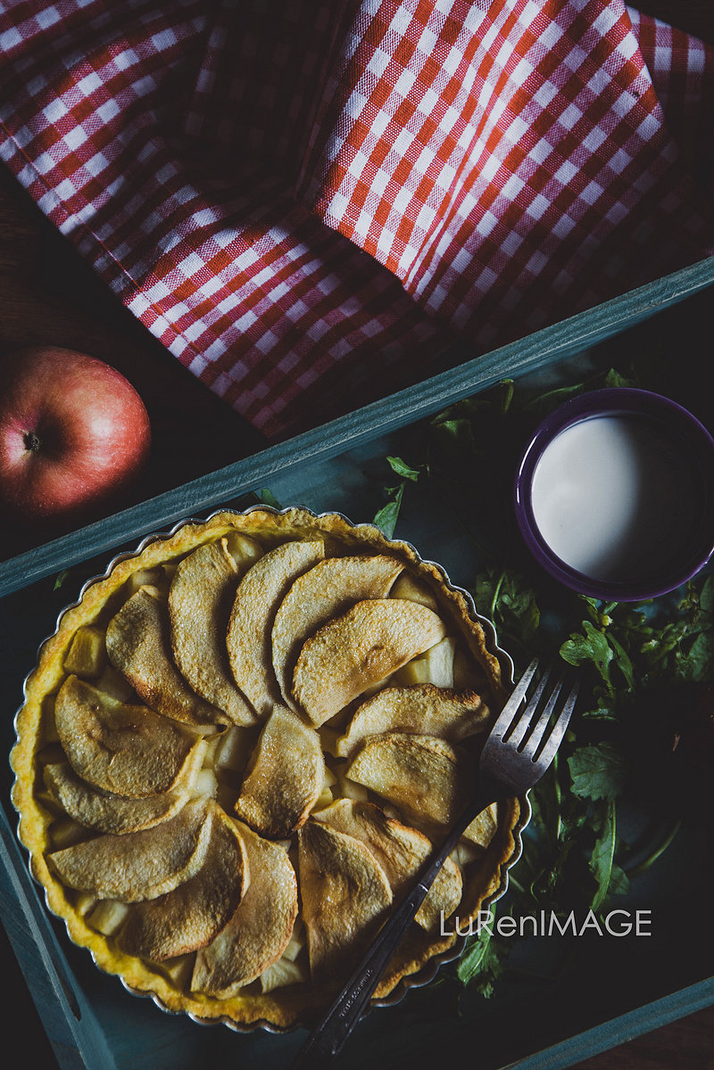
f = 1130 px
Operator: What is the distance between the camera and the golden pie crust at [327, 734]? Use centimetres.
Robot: Looks like 51.2 cm.
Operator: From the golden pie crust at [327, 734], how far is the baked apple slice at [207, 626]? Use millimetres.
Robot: About 74 mm.
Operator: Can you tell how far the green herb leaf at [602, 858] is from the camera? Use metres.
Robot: It's 0.536 m away.
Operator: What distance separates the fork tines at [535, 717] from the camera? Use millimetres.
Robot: Somewhere near 526 mm.
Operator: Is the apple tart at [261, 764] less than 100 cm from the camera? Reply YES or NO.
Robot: YES
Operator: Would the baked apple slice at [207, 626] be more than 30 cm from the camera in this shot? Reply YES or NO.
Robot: YES
